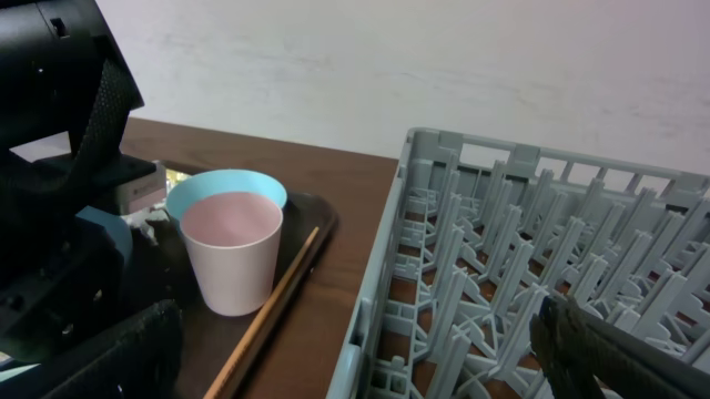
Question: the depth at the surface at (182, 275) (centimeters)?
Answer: roughly 32.8cm

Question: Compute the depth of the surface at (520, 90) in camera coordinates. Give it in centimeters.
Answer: roughly 53.6cm

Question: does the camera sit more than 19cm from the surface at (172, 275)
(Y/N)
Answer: Y

